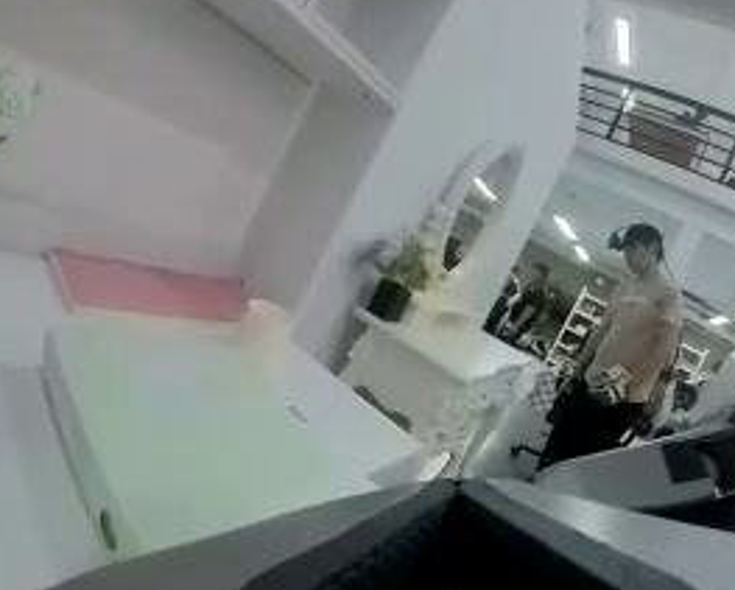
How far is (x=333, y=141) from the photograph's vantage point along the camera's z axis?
0.842m

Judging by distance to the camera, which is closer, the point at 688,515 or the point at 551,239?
the point at 688,515

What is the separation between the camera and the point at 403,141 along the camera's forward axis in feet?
3.814

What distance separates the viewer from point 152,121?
2.269 feet

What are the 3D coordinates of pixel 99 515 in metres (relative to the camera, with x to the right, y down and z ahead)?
(-0.198, 0.157, 0.273)

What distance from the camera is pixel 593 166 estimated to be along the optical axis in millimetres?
3935

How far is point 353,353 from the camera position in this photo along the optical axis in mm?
1396

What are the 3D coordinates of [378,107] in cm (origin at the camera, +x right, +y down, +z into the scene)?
(1.3, -36.7, 78.9)

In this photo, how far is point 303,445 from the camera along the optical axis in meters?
0.427

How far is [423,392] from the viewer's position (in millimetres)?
1245

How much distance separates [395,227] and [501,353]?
777 mm

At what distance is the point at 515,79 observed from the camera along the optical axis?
1438 mm

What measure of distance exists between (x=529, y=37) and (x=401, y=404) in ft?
4.646

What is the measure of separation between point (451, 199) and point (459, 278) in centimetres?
49.5

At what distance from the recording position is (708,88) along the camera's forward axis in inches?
132.16

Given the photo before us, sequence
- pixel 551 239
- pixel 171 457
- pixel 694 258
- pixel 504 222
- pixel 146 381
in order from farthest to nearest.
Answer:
pixel 551 239 → pixel 694 258 → pixel 504 222 → pixel 146 381 → pixel 171 457

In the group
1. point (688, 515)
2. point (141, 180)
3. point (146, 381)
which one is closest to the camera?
point (688, 515)

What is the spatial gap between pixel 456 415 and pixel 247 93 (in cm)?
107.0

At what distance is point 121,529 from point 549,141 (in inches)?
89.18

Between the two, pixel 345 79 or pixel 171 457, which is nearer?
pixel 171 457

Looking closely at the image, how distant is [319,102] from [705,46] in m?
4.857

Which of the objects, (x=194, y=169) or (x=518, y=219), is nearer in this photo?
(x=194, y=169)

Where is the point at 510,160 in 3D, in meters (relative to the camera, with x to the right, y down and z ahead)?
(0.597, -0.580, 1.678)
